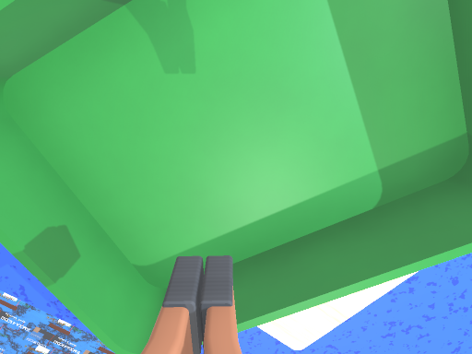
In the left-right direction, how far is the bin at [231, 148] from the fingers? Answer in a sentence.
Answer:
That's 0.9 cm right.
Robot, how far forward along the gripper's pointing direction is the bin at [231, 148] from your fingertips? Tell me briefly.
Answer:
Roughly 12.1 cm ahead of the tips.
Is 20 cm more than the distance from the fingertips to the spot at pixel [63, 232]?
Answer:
Yes.
